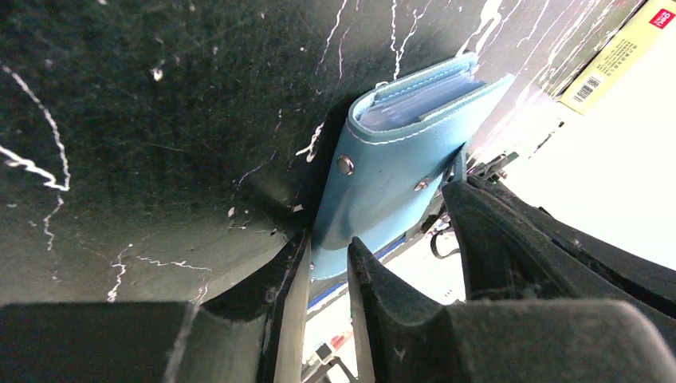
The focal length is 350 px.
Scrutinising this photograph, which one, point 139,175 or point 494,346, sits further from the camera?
point 139,175

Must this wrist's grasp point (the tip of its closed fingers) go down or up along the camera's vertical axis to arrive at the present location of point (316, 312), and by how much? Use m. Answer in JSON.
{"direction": "down", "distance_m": 0.096}

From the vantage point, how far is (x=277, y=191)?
0.368ft

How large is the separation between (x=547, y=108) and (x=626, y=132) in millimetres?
272

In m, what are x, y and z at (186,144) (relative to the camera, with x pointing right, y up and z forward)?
(-0.030, 0.010, 0.072)

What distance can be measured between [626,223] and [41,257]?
0.758 metres

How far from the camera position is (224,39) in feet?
0.197

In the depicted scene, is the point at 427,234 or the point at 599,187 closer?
the point at 427,234

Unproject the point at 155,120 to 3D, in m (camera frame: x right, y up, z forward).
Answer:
(-0.032, 0.014, 0.062)

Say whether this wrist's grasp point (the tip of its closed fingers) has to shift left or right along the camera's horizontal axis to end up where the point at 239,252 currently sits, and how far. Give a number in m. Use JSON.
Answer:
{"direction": "left", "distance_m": 0.032}

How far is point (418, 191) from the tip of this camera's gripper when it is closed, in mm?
46

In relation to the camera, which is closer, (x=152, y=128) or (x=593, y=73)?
(x=152, y=128)

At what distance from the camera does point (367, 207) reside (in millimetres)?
131

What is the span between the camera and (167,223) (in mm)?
87

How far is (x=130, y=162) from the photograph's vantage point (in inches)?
2.58

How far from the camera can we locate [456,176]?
152 mm

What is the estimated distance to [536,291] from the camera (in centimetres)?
12.0

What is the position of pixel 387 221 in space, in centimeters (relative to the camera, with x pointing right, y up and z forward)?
(2.6, -1.2, 16.1)

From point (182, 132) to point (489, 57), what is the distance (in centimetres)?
13.9

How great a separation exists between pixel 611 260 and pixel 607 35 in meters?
0.297

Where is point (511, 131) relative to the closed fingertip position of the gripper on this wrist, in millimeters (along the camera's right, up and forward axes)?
(180, 81, 189)

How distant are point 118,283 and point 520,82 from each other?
0.788 ft

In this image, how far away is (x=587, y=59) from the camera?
0.321m

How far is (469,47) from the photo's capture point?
130mm

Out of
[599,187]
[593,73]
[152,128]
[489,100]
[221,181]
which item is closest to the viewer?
[152,128]

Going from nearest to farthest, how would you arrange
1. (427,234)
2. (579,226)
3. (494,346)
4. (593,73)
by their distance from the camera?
(494,346) < (593,73) < (427,234) < (579,226)

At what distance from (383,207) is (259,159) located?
0.066m
